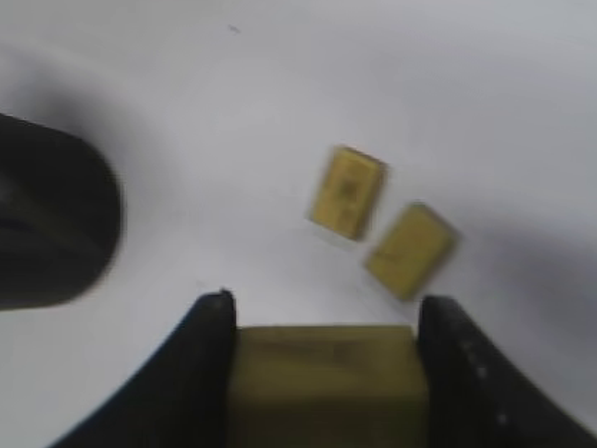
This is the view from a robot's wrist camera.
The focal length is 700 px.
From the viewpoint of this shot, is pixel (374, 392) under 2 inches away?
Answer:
No.
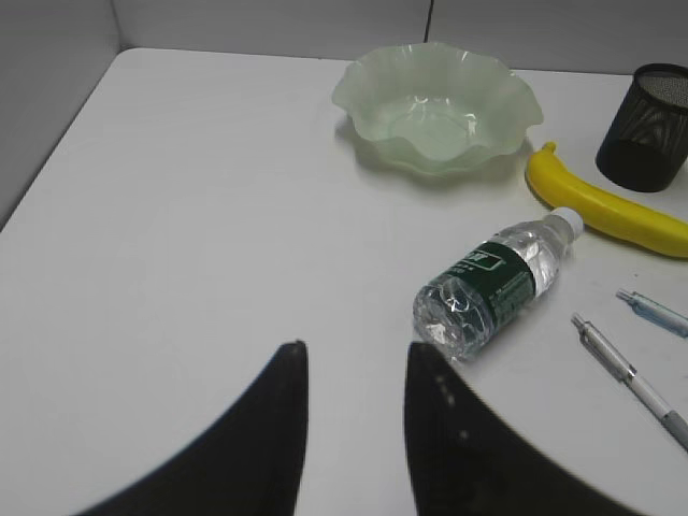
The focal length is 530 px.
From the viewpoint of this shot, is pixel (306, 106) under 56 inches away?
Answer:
Yes.
